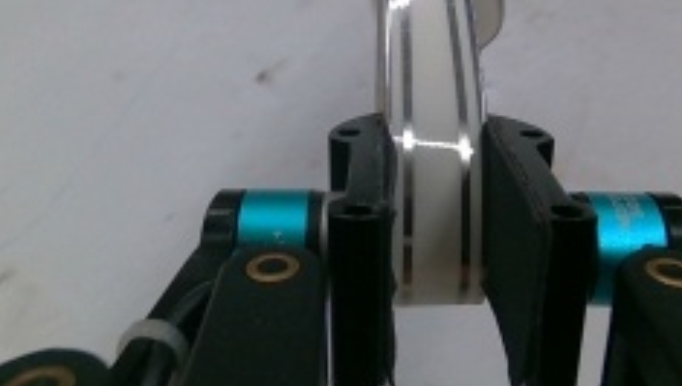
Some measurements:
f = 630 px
The camera is separated from the shiny curved metal clip at <430, 82> by 0.088 m.
Relative to the camera, pixel <76, 18> sits at a depth of 0.268 m.
Of the pair pixel <381, 352> and pixel <88, 169>, the one farther out is pixel <88, 169>.
